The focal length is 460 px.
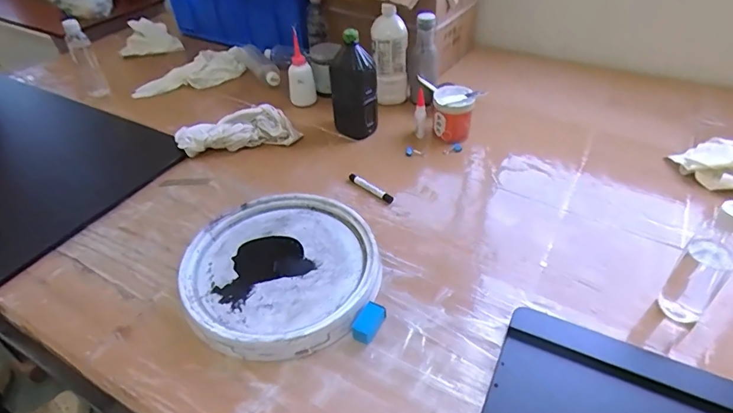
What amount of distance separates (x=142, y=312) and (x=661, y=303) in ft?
2.548

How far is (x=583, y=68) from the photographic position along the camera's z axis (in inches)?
56.64

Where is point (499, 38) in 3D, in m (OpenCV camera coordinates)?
(0.401, -0.508, 1.387)

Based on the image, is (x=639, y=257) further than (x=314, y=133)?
No

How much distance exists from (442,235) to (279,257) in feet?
0.916

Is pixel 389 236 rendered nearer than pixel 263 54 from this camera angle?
Yes

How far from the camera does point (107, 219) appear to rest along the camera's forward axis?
865 millimetres

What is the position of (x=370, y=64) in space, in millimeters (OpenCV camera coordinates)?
(9, -286, 927)

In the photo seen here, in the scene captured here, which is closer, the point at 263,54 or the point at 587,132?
the point at 587,132

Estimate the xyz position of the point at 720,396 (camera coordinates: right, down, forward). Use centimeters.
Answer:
(45.8, 24.5, 59.4)

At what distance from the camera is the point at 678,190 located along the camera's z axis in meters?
0.856

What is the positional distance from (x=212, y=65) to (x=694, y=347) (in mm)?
1217

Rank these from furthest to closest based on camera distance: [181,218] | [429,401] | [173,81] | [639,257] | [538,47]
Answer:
[538,47]
[173,81]
[181,218]
[639,257]
[429,401]

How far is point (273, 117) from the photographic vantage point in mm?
1021

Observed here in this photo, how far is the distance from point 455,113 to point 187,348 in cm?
65.9

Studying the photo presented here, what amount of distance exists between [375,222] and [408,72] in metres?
0.426

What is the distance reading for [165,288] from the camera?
0.709m

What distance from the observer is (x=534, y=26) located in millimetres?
1395

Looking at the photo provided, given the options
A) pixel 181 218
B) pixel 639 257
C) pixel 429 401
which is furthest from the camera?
pixel 181 218

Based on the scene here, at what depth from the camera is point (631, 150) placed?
0.951 metres

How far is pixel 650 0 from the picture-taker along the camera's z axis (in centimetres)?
137.8

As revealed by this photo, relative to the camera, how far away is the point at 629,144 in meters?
0.975

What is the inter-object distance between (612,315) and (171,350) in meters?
0.633
